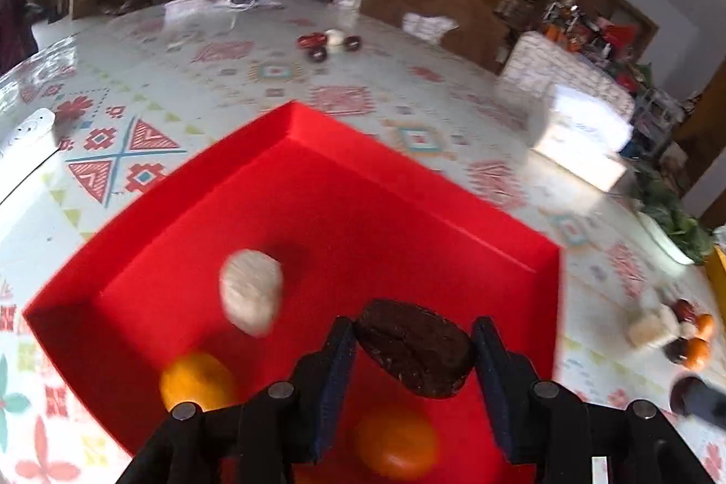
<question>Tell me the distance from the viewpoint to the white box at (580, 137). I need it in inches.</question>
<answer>around 15.5in</answer>
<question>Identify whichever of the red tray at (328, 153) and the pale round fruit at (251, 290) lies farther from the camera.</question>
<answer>the red tray</answer>
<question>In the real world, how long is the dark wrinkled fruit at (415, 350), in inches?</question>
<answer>around 1.7in</answer>
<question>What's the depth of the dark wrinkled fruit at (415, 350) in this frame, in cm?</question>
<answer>around 10.4cm</answer>
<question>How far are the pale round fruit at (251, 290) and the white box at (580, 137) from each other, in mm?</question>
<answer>around 421mm</answer>
